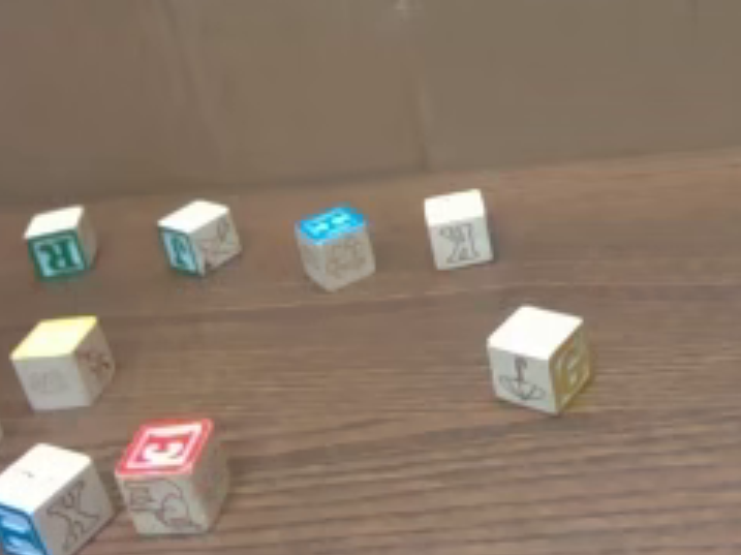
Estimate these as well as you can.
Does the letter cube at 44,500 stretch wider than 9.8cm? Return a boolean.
false

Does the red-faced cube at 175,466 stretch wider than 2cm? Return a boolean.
true

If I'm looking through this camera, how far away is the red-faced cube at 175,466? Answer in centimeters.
36.6cm

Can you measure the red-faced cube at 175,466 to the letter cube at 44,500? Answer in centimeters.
4.7cm

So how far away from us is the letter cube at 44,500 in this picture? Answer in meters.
0.360m

